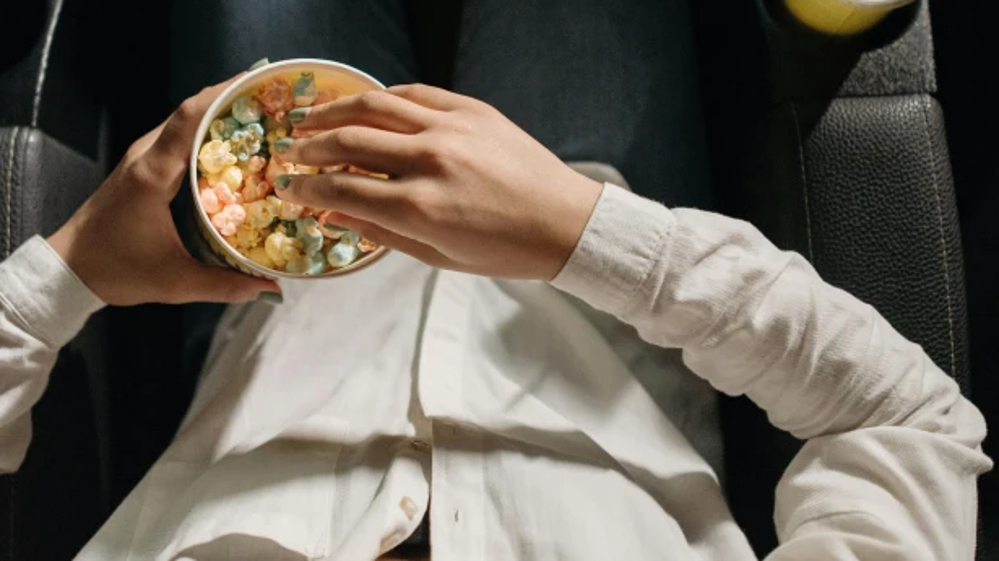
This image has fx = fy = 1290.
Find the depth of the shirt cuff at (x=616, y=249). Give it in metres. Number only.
0.653
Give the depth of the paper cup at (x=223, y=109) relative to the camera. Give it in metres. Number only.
0.669
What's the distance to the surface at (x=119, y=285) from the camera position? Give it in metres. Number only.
0.721
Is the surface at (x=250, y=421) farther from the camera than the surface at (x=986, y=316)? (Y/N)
N
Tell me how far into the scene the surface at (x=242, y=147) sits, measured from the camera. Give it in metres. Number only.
0.664
